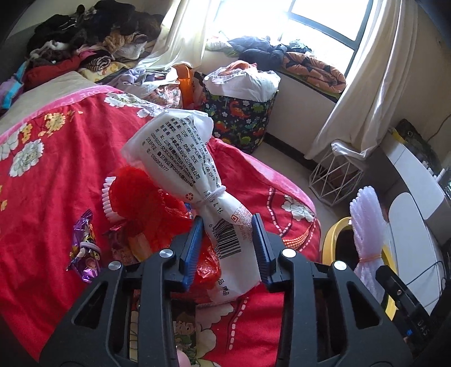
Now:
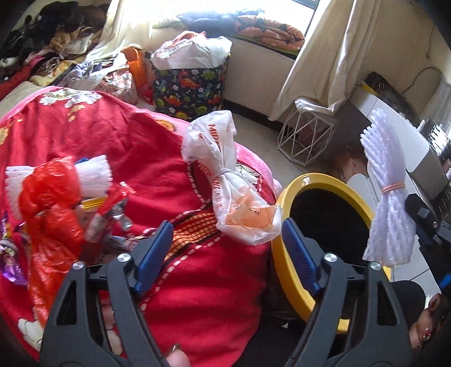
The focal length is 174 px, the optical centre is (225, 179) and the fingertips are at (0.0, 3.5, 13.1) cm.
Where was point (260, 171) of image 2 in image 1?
[313, 210]
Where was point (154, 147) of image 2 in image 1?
[241, 180]
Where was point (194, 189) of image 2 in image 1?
[273, 220]
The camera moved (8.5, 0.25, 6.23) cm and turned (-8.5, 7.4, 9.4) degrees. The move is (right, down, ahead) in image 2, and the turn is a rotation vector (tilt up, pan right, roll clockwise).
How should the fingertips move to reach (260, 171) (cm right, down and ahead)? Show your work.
In image 1: (313, 210)
Lens distortion: too large to triangulate
Depth ≈ 29.8 cm
Right of the camera = (x − centre x) × depth / focal length = (260 − 225) × 29.8 / 174 = 6.0 cm
Down from the camera = (y − centre y) × depth / focal length = (171 − 179) × 29.8 / 174 = -1.4 cm
Offset = (right, down, depth) − fingertips = (6.0, -1.4, 29.8) − (0.0, 3.5, 13.1) = (6.0, -4.9, 16.7) cm
Is that point where the fingertips would close? no
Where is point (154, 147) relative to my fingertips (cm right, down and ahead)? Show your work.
In image 1: (241, 180)
Lens distortion: too large to triangulate
Depth ≈ 22.2 cm
Right of the camera ≈ -9.7 cm
Down from the camera ≈ -4.5 cm
Offset = (right, down, depth) − fingertips = (-9.7, -4.5, 22.2) − (0.0, 3.5, 13.1) = (-9.7, -8.0, 9.1) cm
Is that point where the fingertips would close? no
